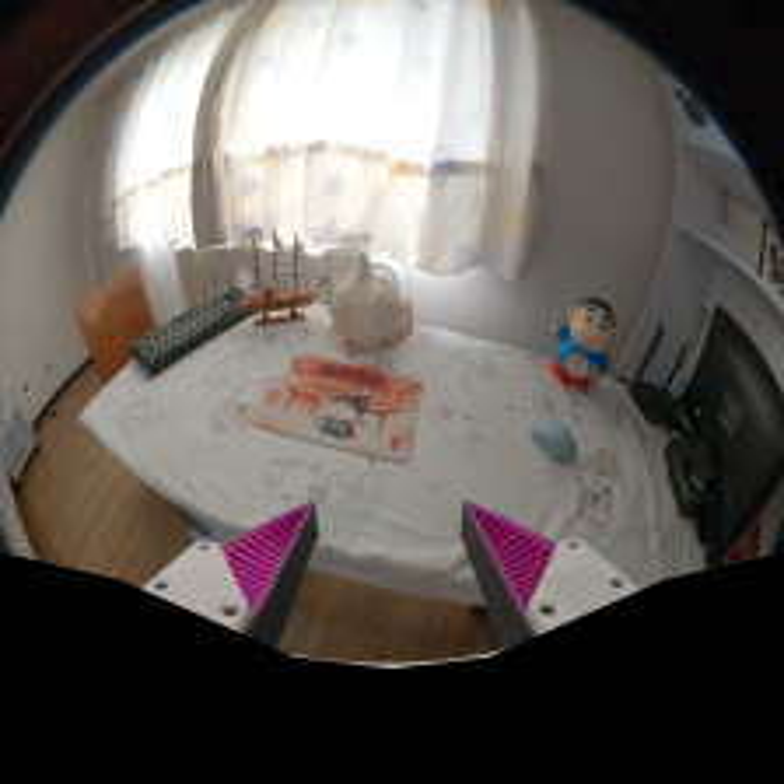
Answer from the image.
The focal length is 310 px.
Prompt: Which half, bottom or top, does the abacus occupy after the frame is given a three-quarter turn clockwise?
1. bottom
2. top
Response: 1

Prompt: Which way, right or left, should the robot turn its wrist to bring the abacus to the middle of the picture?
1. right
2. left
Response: 2

